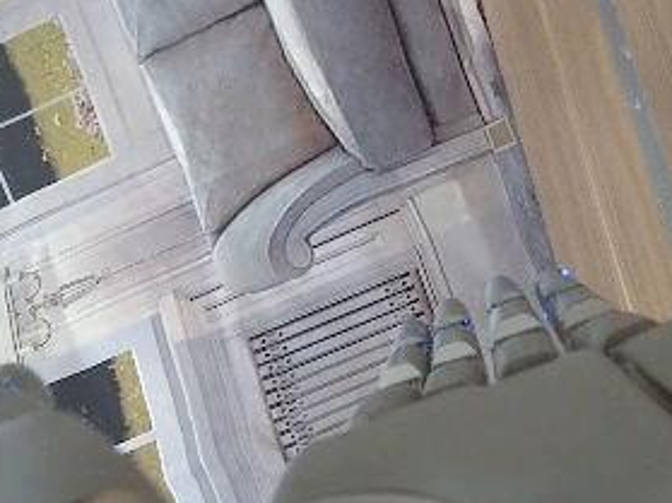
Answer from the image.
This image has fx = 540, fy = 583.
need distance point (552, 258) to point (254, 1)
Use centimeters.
It's about 40 centimeters.
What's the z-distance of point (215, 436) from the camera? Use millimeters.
Somewhere near 552 millimeters.
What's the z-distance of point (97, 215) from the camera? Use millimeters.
I'd say 607 millimeters.
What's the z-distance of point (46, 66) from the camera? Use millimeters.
604 millimeters, roughly.
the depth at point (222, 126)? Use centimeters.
About 59 centimeters.
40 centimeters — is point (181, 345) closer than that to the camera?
No
